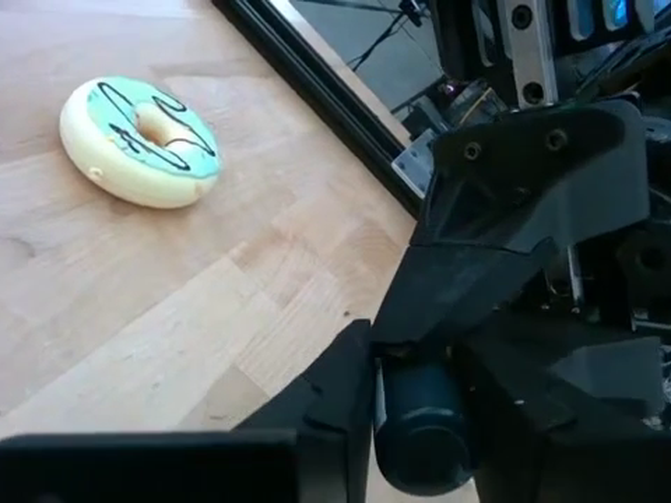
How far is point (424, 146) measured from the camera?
536mm

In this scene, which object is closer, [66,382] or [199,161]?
[66,382]

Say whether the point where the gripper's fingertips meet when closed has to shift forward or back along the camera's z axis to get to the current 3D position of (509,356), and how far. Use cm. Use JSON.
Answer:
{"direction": "back", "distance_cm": 2.7}

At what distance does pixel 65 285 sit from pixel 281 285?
0.117m

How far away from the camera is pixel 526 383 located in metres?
0.070

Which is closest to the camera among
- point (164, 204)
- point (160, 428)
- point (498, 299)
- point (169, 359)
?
point (498, 299)

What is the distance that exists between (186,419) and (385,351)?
0.140 meters

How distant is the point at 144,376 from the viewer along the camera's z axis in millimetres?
200

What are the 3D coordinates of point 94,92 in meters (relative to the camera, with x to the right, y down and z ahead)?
(-0.122, -0.081, 0.239)

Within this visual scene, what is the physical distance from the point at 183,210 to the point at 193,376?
102mm

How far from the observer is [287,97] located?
0.438 meters

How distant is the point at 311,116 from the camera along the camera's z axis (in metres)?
0.445

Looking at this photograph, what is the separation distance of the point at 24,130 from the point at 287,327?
0.167m

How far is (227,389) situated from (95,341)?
61 mm

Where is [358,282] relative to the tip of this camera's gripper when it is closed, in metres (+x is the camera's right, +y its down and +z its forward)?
(0.000, 0.003, 0.228)

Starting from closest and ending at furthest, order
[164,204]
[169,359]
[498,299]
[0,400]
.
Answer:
[498,299]
[0,400]
[169,359]
[164,204]

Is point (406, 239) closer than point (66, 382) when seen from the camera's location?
No

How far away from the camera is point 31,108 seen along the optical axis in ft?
0.805

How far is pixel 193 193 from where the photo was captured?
0.838 feet

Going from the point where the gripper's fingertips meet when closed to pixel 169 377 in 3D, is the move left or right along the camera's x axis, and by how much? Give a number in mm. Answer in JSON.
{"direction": "left", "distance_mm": 91}

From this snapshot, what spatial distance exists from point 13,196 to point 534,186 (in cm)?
21.8

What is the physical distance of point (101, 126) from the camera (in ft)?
0.754

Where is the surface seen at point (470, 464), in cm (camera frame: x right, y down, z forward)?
(2.3, 3.7, 7.6)

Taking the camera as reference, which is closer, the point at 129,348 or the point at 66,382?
the point at 66,382

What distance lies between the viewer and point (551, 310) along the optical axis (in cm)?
13.5

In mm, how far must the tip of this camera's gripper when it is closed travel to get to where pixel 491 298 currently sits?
22

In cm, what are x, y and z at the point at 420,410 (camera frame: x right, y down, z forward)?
(1.5, 2.7, 7.7)
